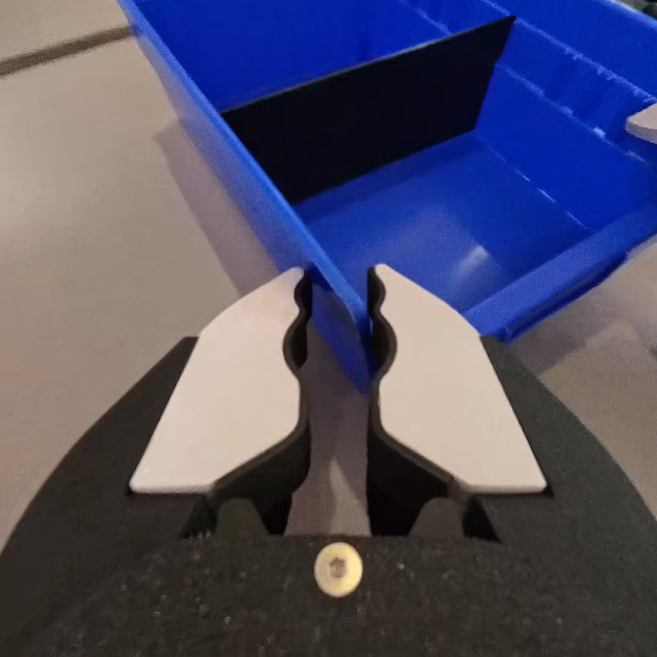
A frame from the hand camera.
the grey table at pixel (32, 237) further from lens than the surface at (147, 137)
Yes or no? no
the black divider at pixel (362, 117) further from lens than the surface at (232, 19)
Yes or no? no
the surface at (3, 334) further from lens than the surface at (286, 440)
Yes or no? yes
Please report the distance between the lens and the surface at (621, 381). I need it in millimetres. around 210 millimetres
How much distance separates the camera from the surface at (411, 243), in millimetres? around 238 millimetres
Distance of the surface at (132, 338) from the lens, in millimetres? around 220 millimetres
Estimate how far the surface at (411, 243) lies from the surface at (621, 381) in the physical scene. I need it in millimetres. around 140 millimetres
